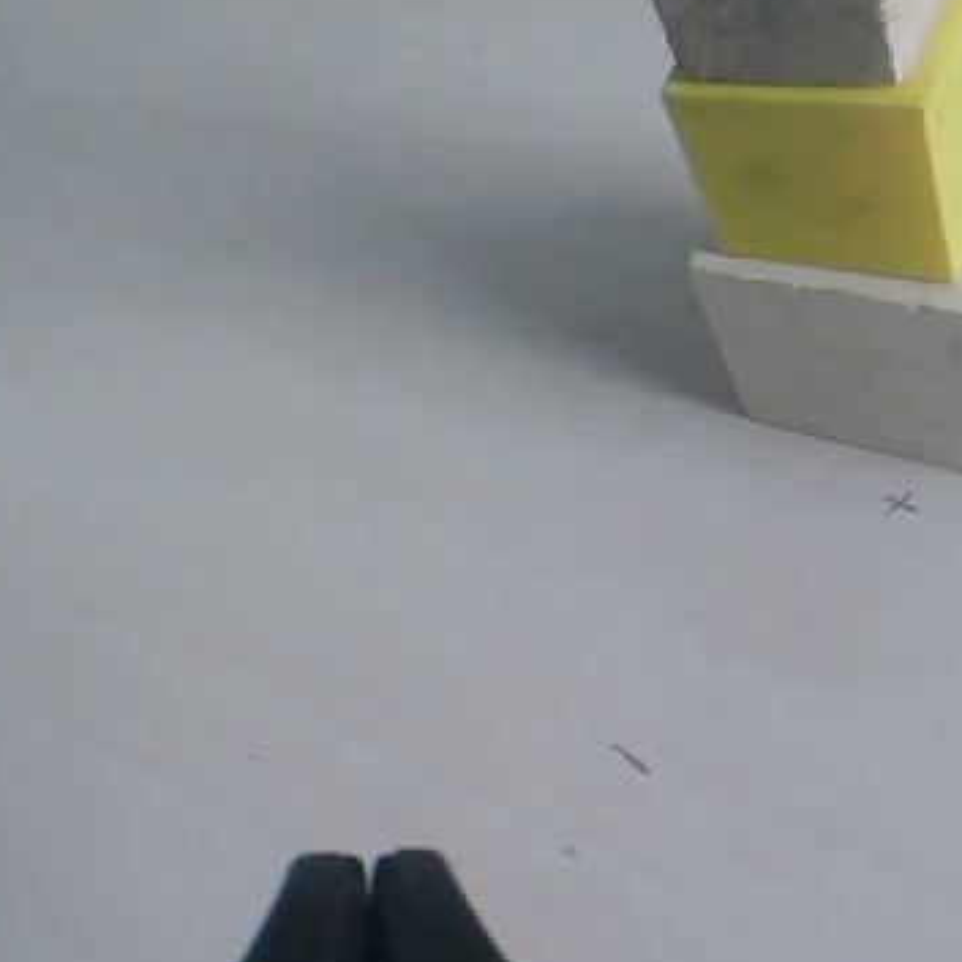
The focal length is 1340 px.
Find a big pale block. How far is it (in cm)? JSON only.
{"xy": [917, 371], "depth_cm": 35.0}
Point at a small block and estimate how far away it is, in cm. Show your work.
Location: (748, 31)
Endpoints: (666, 32), (927, 32)
Size in the image = 927 − 666 = 261 px
Real size ≈ 5.3 cm
Distance = focal length × real size ÷ size in the image = 1340 × 5.3 ÷ 261 = 27.2 cm
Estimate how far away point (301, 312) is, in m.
0.542
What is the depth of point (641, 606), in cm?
41.4
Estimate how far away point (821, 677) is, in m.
0.380
